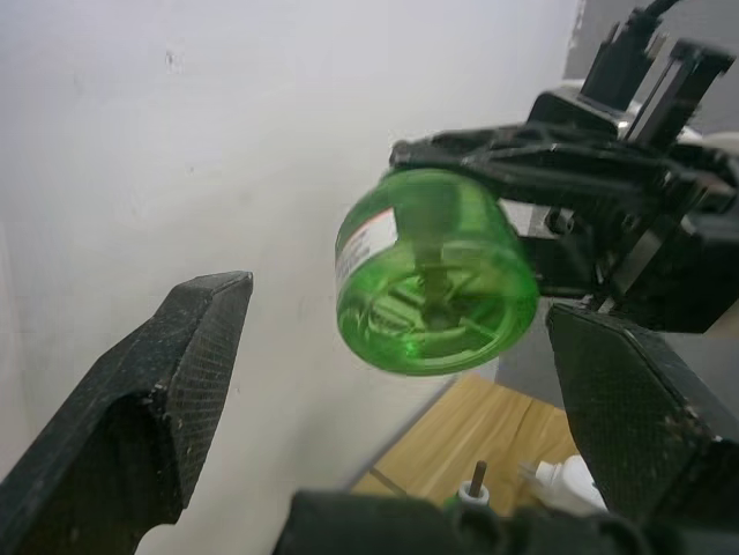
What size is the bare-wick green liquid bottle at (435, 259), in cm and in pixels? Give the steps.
Actual size ≈ 5.2 cm
Edge pixels: (432, 168), (439, 373)
Size in the image = √((439 − 432)² + (373 − 168)²) = 205 px
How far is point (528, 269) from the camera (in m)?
0.103
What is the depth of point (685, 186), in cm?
11.9
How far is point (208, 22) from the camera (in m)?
0.197
